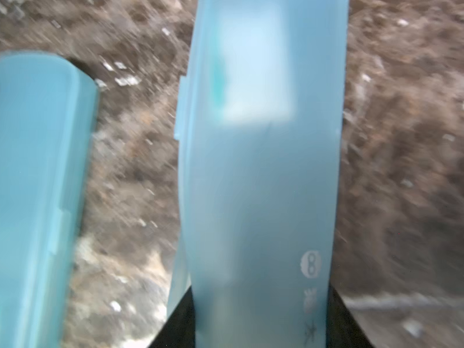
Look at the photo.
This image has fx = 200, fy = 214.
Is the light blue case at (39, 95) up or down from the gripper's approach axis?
In the gripper's own frame, the vertical direction toward the light blue case at (39, 95) is up.

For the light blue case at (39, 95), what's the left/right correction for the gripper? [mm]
Taken left-right from the claw, the light blue case at (39, 95) is located 141 millimeters left.

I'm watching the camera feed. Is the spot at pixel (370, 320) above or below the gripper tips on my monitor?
The spot at pixel (370, 320) appears below the gripper tips in the photo.

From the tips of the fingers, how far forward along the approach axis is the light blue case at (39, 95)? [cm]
The approach depth from the fingertips to the light blue case at (39, 95) is about 6.9 centimeters.

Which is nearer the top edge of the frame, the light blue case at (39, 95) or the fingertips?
The light blue case at (39, 95) is nearer the top of the frame than the fingertips.

